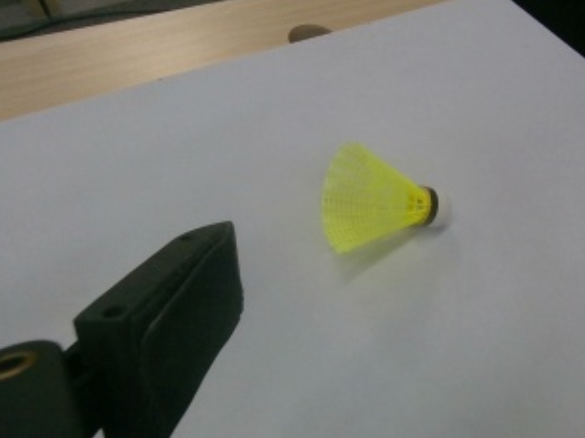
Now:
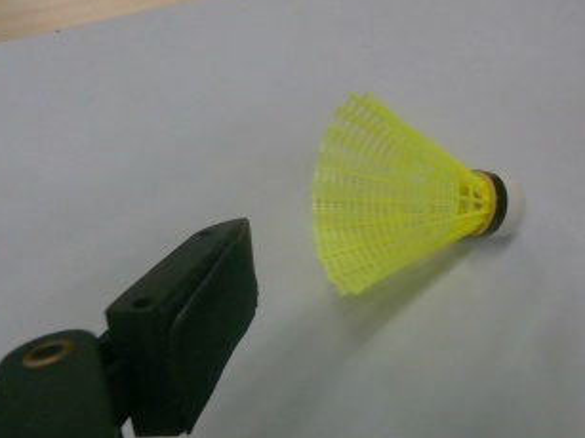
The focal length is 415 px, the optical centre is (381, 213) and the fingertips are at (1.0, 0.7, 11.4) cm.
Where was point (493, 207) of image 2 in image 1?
[429, 208]
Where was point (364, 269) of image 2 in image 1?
[351, 240]
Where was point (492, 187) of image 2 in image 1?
[429, 196]
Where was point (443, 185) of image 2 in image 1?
[400, 194]
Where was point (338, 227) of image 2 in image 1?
[337, 216]
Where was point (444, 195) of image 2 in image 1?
[400, 200]
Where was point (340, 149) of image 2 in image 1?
[340, 169]
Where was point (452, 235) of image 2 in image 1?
[404, 223]
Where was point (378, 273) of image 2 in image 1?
[358, 241]
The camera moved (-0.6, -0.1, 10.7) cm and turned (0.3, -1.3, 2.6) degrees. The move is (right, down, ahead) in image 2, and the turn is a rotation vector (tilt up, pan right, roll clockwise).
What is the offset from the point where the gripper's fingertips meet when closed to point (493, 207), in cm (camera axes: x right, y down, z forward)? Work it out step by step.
In image 1: (429, 208)
Lens distortion: small
With the camera's turn undone = (429, 208) rotated by (-0.3, 1.3, -2.6) degrees = (438, 208)
Parallax in x = 438 - 493 = -55 px
Pixels from centre = 438 - 381 = 57 px
Depth = (focal length * move right - pixels from centre * move ahead) / parallax = (415 * (-0.6) - 57 * 10.7) / (-55) = (-249 - 609.9) / (-55) = -858.9 / (-55) = 15.6 cm
Right of the camera = (x - centre x) * depth / focal length = (493 - 381) * 15.6 / 415 = 4.2 cm
Down from the camera = (y - centre y) * depth / focal length = (207 - 213) * 15.6 / 415 = -0.2 cm
From the fingertips = (right, down, depth) - fingertips = (4.2, -0.2, 15.6) - (1.0, 0.7, 11.4) = (3.2, -0.9, 4.2) cm
Between the fingers? no
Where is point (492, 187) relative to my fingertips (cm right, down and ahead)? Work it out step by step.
In image 1: (429, 196)
Lens distortion: small
With the camera's turn undone = (429, 196) rotated by (-0.3, 1.3, -2.6) degrees = (438, 196)
Parallax in x = 438 - 492 = -54 px
Pixels from centre = 438 - 381 = 57 px
Depth = (focal length * move right - pixels from centre * move ahead) / parallax = (415 * (-0.6) - 57 * 10.7) / (-54) = (-249 - 609.9) / (-54) = -858.9 / (-54) = 15.9 cm
Right of the camera = (x - centre x) * depth / focal length = (492 - 381) * 15.9 / 415 = 4.3 cm
Down from the camera = (y - centre y) * depth / focal length = (187 - 213) * 15.9 / 415 = -1.0 cm
From the fingertips = (right, down, depth) - fingertips = (4.3, -1.0, 15.9) - (1.0, 0.7, 11.4) = (3.3, -1.7, 4.5) cm
Between the fingers? no
